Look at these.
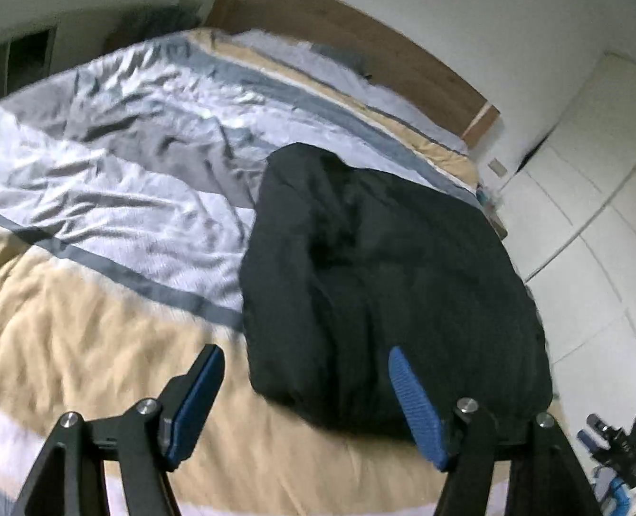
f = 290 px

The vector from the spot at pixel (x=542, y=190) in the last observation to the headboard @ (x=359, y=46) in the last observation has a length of 149.5 centimeters.
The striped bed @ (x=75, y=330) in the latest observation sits 20.0 centimeters from the camera.
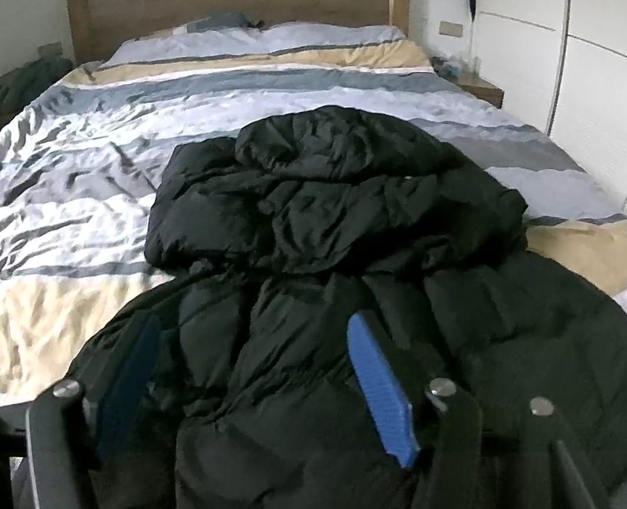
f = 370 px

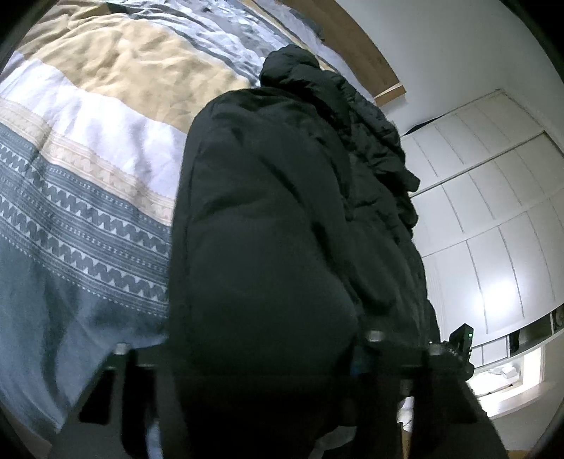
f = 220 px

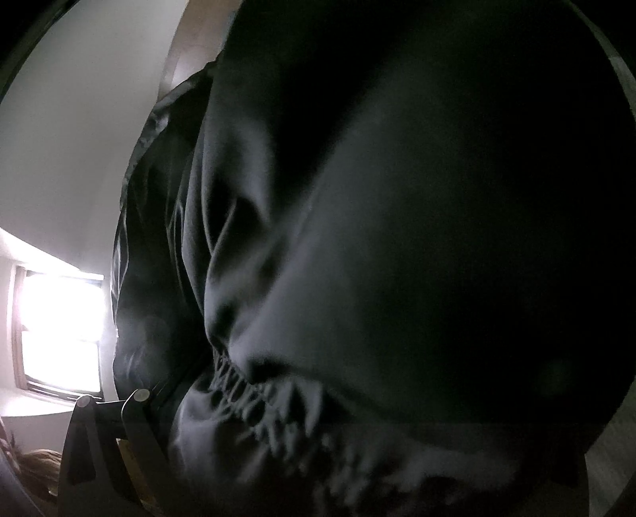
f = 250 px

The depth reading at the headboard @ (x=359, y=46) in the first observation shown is 134.3 centimeters.
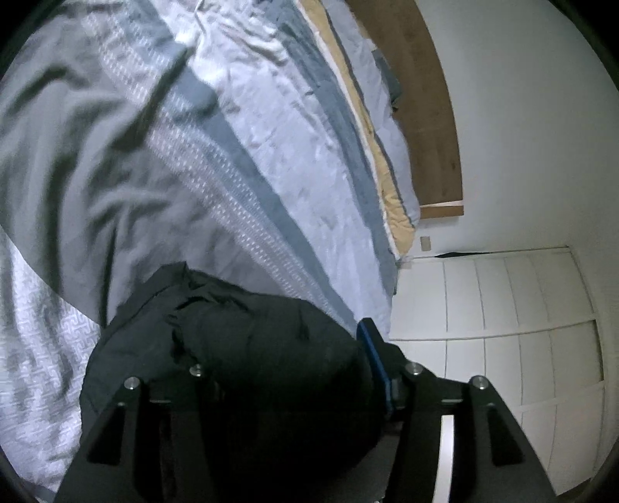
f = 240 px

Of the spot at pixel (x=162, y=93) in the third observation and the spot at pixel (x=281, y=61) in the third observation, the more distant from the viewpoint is the spot at pixel (x=281, y=61) in the third observation.
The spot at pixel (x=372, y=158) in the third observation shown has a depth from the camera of 30.1 centimeters.
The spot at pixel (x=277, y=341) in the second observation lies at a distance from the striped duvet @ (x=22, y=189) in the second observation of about 64.0 centimeters.
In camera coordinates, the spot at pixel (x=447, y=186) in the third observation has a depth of 136.9 centimeters.
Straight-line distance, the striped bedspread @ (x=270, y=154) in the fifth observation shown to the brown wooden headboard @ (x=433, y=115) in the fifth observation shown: 126.3 centimeters.
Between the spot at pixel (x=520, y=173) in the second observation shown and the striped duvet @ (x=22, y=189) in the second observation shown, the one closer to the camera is the striped duvet @ (x=22, y=189) in the second observation shown.
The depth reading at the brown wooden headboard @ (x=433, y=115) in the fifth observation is 104.2 centimeters.
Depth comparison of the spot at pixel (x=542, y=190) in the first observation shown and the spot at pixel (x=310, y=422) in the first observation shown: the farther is the spot at pixel (x=542, y=190) in the first observation shown.
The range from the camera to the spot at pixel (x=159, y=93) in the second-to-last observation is 102.8 centimeters.
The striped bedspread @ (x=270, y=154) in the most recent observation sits 32.1 centimeters from the camera.
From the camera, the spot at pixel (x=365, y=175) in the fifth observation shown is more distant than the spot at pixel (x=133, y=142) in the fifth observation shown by 65.1 centimeters.
